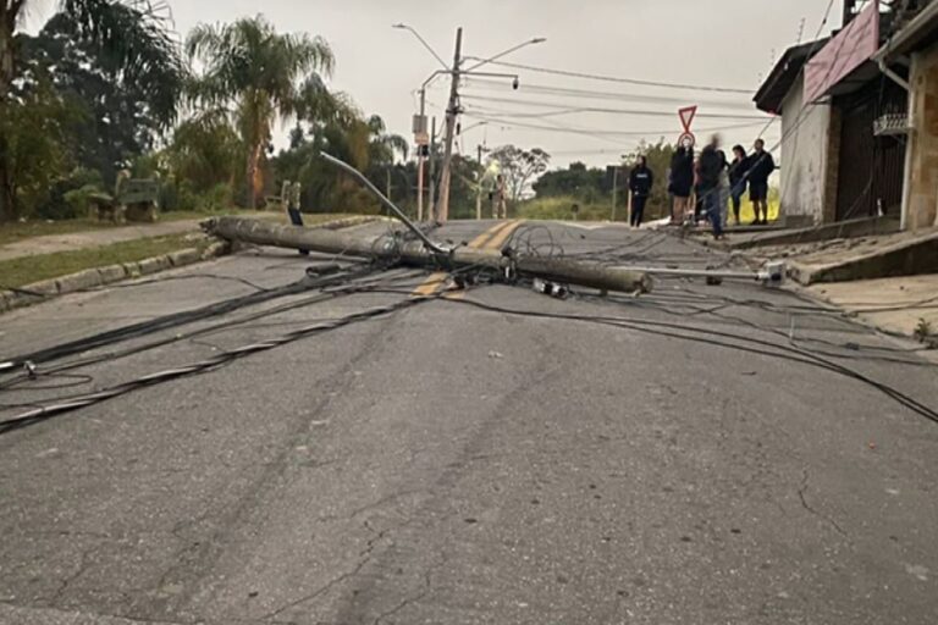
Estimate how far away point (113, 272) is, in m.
11.30
